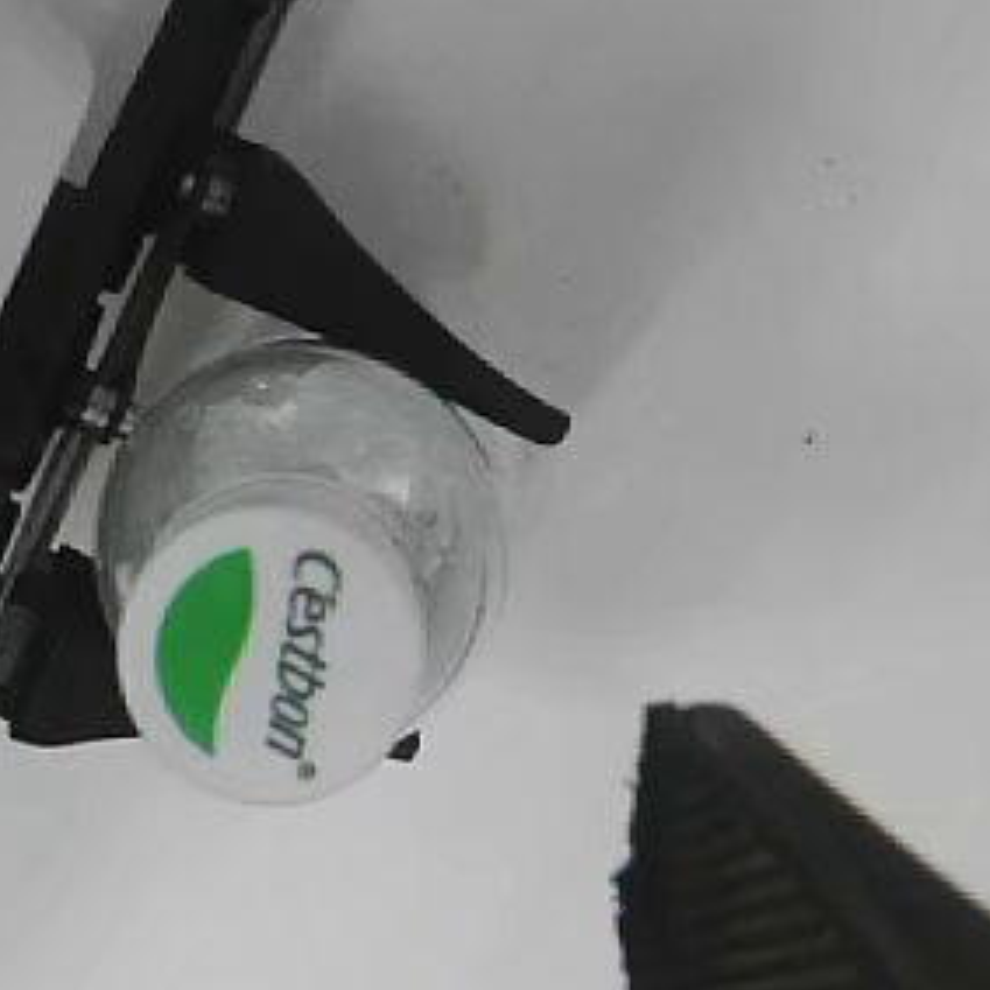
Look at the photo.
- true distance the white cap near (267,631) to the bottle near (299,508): 1.3 centimetres
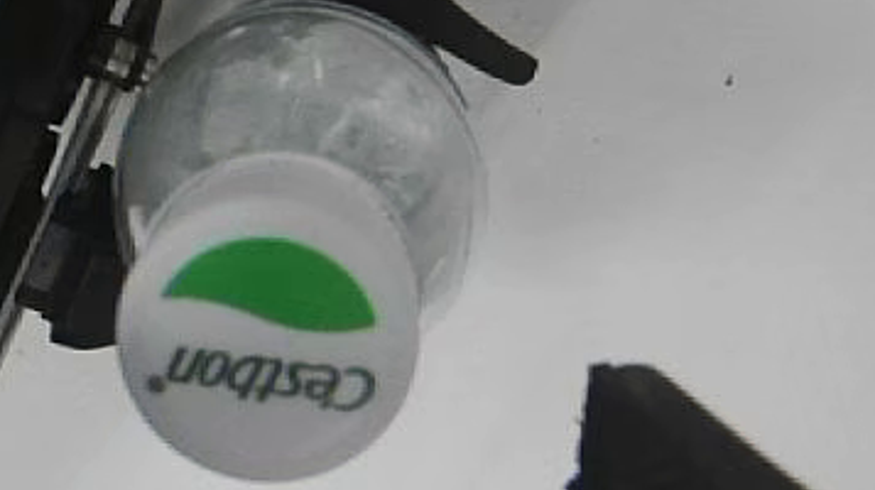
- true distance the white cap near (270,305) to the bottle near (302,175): 1.7 centimetres
